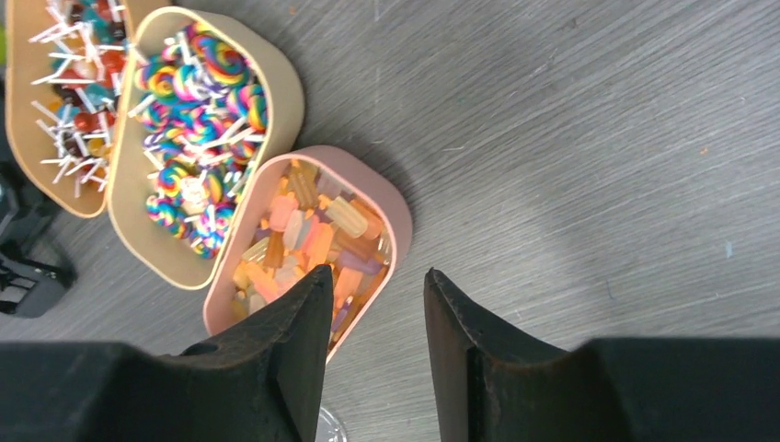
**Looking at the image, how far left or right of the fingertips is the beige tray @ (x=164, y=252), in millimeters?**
left by 173 mm

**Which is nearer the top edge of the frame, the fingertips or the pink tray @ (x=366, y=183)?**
the pink tray @ (x=366, y=183)

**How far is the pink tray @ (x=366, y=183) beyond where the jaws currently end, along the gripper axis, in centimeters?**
8.2 cm

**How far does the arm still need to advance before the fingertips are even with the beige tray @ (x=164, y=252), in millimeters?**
105 mm

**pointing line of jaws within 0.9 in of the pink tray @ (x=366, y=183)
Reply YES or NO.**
NO

